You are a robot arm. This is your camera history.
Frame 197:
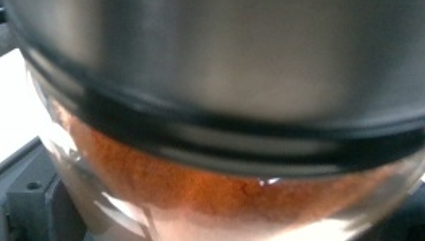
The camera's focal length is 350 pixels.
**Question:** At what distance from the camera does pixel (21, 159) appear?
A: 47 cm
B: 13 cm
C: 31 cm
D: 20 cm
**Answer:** C

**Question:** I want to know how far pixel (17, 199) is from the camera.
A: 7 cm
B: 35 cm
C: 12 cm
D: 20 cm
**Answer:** A

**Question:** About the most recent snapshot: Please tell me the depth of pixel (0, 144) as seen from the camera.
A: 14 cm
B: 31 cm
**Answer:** B

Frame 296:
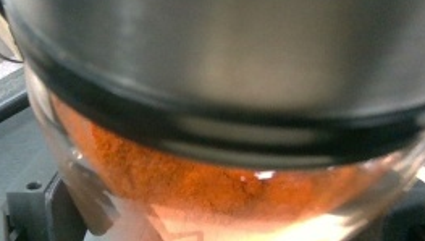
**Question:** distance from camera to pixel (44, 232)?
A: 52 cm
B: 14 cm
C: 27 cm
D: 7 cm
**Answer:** D

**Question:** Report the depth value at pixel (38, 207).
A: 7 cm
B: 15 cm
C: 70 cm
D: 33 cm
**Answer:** A

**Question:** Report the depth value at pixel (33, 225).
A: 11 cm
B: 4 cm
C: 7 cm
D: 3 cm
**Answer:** C

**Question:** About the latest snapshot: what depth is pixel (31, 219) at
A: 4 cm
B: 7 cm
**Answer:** B

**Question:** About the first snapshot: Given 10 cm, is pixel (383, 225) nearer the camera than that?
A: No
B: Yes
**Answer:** B

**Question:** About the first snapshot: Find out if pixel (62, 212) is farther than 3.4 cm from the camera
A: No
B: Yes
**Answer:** B

